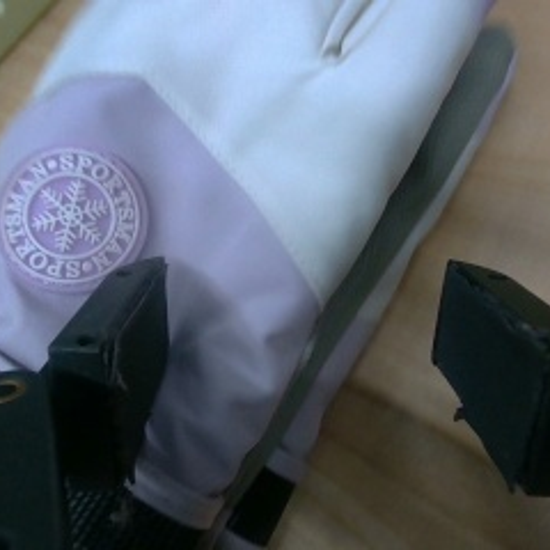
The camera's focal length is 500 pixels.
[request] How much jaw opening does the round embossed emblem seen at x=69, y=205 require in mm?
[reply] 29
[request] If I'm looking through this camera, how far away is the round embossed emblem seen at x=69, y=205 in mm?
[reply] 98
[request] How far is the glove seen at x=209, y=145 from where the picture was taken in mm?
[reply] 100
